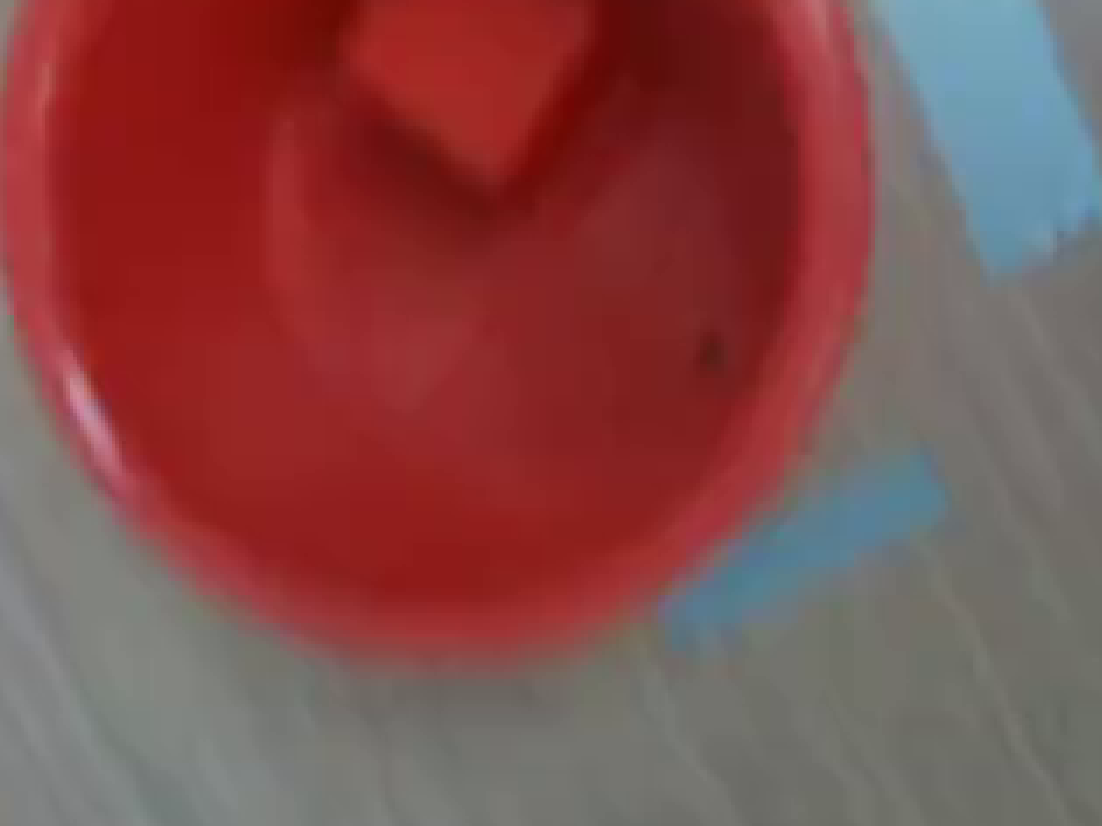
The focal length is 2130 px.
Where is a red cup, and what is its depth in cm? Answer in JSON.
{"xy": [435, 208], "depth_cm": 29.6}
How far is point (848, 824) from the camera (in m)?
0.31
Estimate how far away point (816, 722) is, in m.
0.30
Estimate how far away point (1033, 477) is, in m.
0.29
